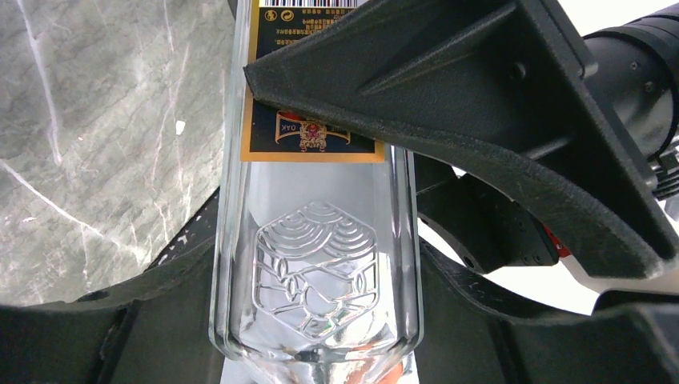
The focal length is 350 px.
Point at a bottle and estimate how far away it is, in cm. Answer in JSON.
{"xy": [317, 306], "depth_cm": 9.4}
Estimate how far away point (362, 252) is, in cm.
10.0
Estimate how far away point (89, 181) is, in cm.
18.9
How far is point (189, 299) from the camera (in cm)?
8.6
